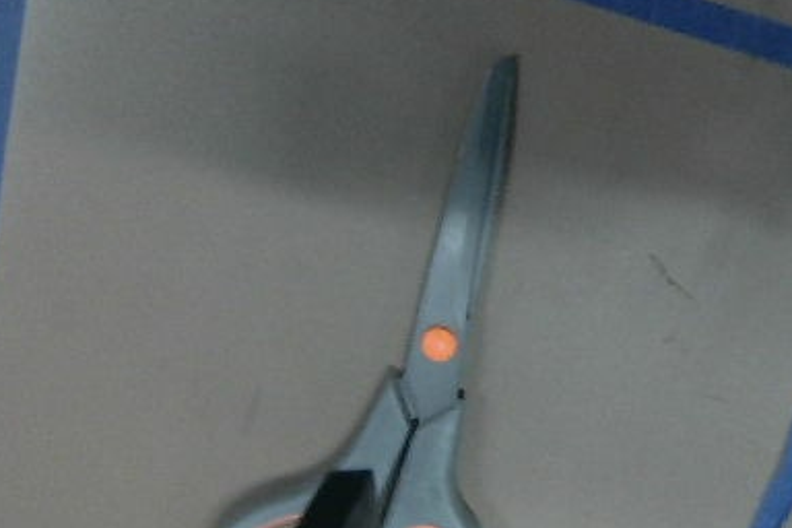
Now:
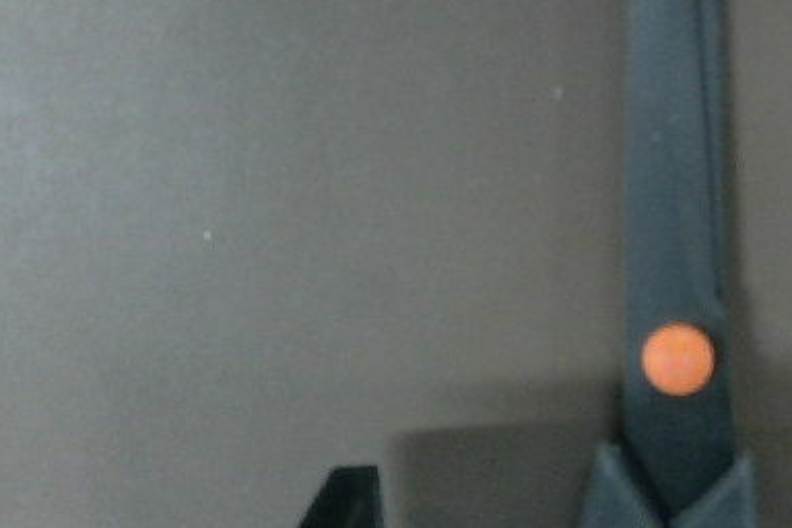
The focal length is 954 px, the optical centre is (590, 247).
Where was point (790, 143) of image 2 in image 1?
[522, 257]
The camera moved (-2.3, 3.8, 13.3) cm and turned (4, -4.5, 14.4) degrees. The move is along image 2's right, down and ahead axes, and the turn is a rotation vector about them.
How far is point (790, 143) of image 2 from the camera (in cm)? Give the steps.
Match in image 1: (522, 257)
Lens distortion: small
With the camera's turn undone = (522, 257) rotated by (-4, 4.5, -14.4) degrees = (609, 330)
Shift in y = 330 - 143 = 187 px
Pixels from centre = 330 - 247 = 83 px
Depth = (focal length * move down - pixels from centre * move ahead) / shift = (954 * 3.8 - 83 * 13.3) / 187 = (3625.2 - 1103.9) / 187 = 2521.3 / 187 = 13.5 cm
